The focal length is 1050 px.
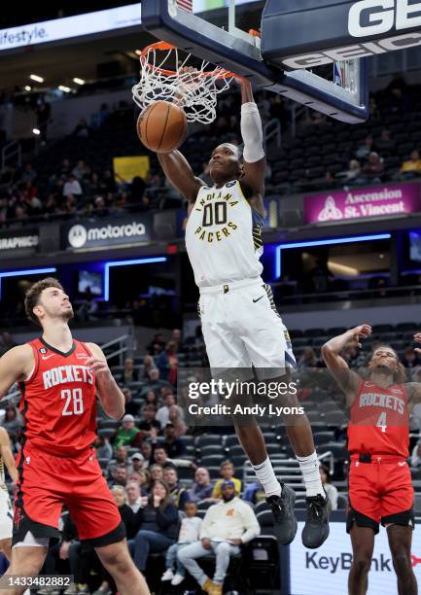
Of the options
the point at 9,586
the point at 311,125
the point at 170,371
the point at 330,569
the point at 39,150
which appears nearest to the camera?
the point at 9,586

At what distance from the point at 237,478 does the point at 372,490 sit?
6.42 meters

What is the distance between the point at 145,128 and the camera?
21.5 feet

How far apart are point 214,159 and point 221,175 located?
14 centimetres

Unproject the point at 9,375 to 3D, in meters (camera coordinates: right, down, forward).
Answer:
(-1.23, 0.48, 6.38)

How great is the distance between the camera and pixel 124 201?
80.5ft

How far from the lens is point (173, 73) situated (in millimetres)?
7066

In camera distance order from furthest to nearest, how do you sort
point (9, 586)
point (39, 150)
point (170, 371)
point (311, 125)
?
1. point (39, 150)
2. point (311, 125)
3. point (170, 371)
4. point (9, 586)

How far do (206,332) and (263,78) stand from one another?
5.26ft

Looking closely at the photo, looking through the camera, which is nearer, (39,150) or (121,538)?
(121,538)

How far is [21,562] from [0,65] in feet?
84.3

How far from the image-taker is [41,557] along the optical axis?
6.18 m

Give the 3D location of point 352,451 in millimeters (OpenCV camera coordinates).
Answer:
(1146, 1245, 8445)

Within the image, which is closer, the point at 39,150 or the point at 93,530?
the point at 93,530

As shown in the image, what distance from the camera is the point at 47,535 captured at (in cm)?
618

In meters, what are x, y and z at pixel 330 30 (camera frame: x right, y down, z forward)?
(0.69, -1.55, 6.07)

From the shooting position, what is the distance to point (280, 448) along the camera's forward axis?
15.4 metres

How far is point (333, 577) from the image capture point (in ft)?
36.2

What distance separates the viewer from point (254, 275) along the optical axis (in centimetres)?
656

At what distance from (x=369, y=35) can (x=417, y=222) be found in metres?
16.4

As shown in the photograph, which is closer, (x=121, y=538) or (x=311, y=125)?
(x=121, y=538)

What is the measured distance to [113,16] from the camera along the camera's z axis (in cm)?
2425

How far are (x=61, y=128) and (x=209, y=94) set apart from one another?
25.4 metres
